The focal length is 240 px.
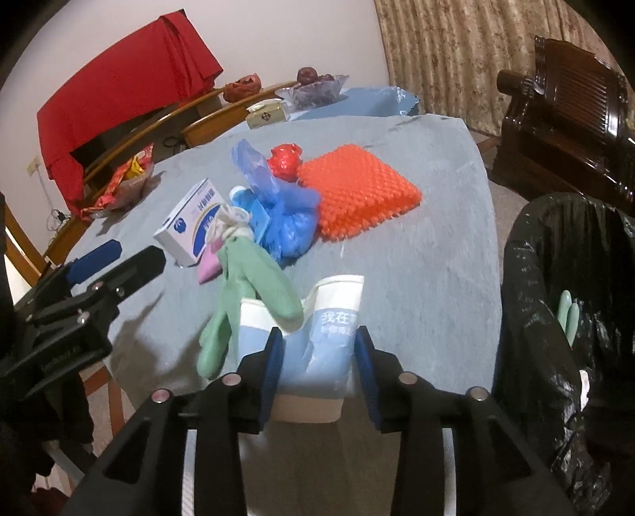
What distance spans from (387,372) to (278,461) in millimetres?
92

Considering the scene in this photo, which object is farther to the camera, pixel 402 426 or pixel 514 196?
pixel 514 196

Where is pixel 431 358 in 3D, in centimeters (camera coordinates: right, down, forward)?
(6.5, 5.0, 12.3)

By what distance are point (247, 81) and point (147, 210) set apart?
120.8 cm

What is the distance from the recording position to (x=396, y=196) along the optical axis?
0.202 meters

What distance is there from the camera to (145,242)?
34.4cm

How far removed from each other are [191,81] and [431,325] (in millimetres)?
1494

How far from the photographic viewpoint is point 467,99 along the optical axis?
4.467 feet

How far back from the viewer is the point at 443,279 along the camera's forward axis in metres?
0.151

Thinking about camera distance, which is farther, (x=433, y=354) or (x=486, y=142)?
(x=486, y=142)

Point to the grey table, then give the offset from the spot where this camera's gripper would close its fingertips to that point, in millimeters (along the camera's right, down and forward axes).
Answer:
(429, 238), offset (89, -63, 54)

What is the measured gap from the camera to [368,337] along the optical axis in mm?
107

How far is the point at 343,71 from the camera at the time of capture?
63.60 inches

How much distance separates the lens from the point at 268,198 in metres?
0.229

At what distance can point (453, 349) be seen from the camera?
0.120 meters

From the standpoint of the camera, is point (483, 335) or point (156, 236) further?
point (156, 236)

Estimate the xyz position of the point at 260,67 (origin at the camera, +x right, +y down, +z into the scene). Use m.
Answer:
(-0.424, -1.492, 1.284)

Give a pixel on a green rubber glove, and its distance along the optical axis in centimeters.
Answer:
[253, 294], 14.4 centimeters

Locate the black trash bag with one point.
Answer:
(564, 318)

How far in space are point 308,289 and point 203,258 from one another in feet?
0.428
